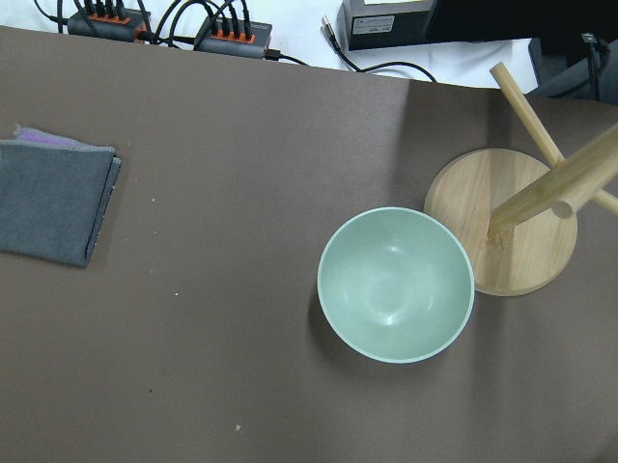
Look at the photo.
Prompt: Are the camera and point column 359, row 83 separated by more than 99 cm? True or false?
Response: False

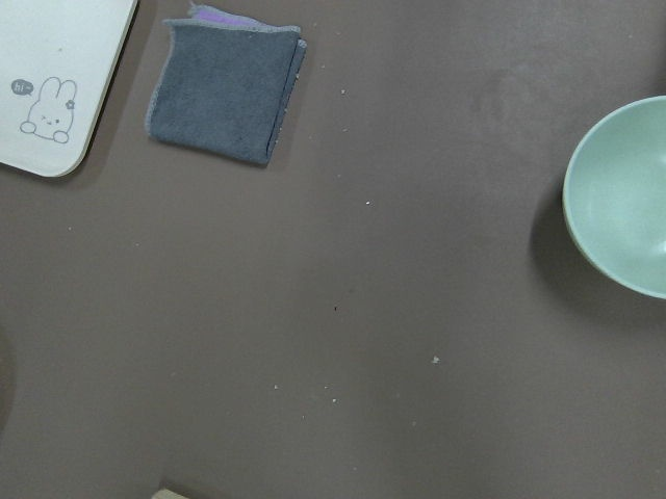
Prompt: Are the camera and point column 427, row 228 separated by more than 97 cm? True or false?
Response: False

